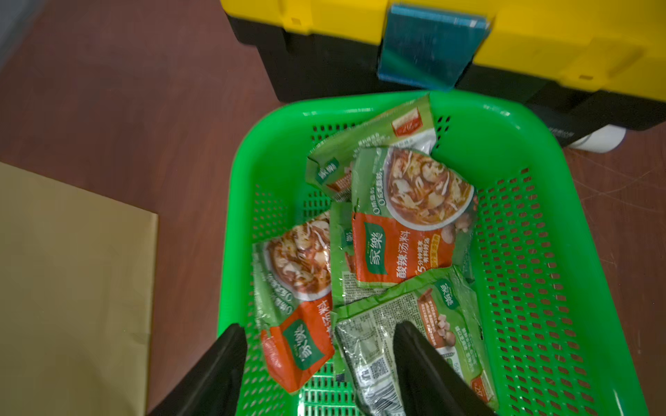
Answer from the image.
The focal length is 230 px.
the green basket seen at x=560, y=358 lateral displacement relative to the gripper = 6.9 inches to the right
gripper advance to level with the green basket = 1.8 inches
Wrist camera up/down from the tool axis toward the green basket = down
